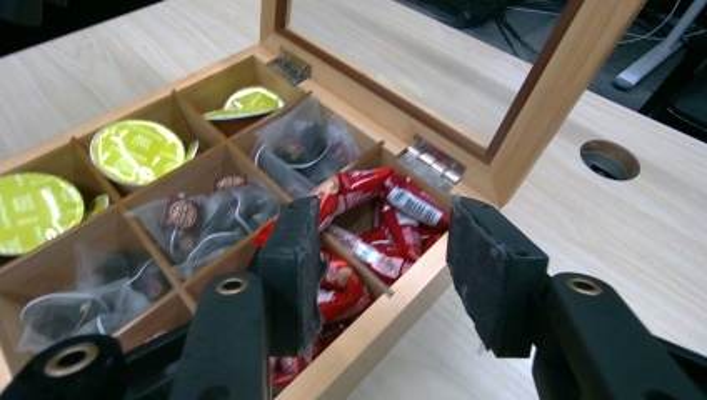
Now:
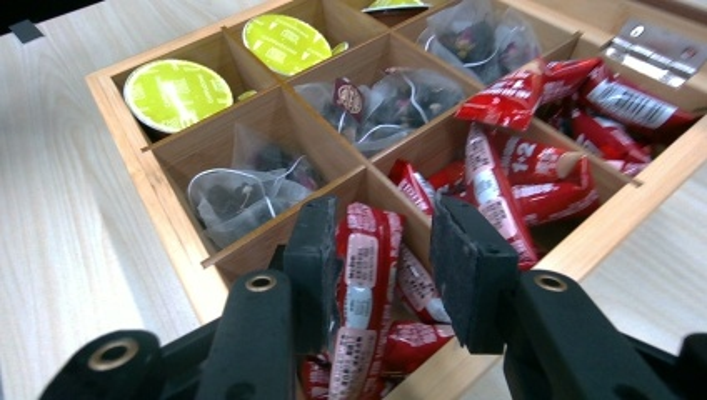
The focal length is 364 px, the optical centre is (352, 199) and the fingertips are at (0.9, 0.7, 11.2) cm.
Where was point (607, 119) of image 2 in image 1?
[405, 215]
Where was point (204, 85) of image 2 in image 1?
[51, 199]
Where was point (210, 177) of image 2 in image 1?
[41, 306]
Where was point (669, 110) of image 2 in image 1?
[438, 214]
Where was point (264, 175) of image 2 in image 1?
[101, 291]
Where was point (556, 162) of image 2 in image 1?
[336, 275]
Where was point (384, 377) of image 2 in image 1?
out of view
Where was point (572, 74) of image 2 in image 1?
[369, 184]
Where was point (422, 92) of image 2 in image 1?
[246, 204]
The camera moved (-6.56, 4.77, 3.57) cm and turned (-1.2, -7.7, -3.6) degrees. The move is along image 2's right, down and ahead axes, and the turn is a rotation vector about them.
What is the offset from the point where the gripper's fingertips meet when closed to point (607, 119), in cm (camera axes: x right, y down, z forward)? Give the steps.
Same point in image 1: (405, 215)
Lens distortion: small
Corrected for the turn = (405, 215) rotated by (1.2, 7.7, 3.6) degrees = (455, 213)
Disparity in x = 455 − 607 = -152 px
Pixels from centre = 455 − 352 = 103 px
Depth = (focal length × move right − pixels from centre × move ahead) / disparity = (364 × (-6.56) − 103 × 3.57) / (-152) = (-2387.84 − 367.71) / (-152) = -2755.55 / (-152) = 18.1 cm
Right of the camera ≈ 12.8 cm
Down from the camera ≈ -4.1 cm
Offset = (right, down, depth) − fingertips = (12.8, -4.1, 18.1) − (0.9, 0.7, 11.2) = (11.9, -4.8, 6.9) cm
If I closed now, would that point be between the fingertips? no
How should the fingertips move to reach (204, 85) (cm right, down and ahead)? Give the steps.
Same point in image 1: (51, 199)
Lens distortion: small
Corrected for the turn = (51, 199) rotated by (1.2, 7.7, 3.6) degrees = (126, 176)
Disparity in y = 176 − 85 = 91 px
Pixels from centre = 176 − 199 = -23 px
Depth = (focal length × move down − pixels from centre × move ahead) / disparity = (364 × 4.77 − (-23) × 3.57) / 91 = (1736.28 − (-82.11)) / 91 = 1818.39 / 91 = 20.0 cm
Right of the camera = (x − centre x) × depth / focal length = (204 − 352) × 20.0 / 364 = -8.1 cm
Down from the camera = (y − centre y) × depth / focal length = (85 − 199) × 20.0 / 364 = -6.3 cm
Offset = (right, down, depth) − fingertips = (-8.1, -6.3, 20.0) − (0.9, 0.7, 11.2) = (-9.0, -7.0, 8.8) cm
If I closed now, would that point be between the fingertips? no
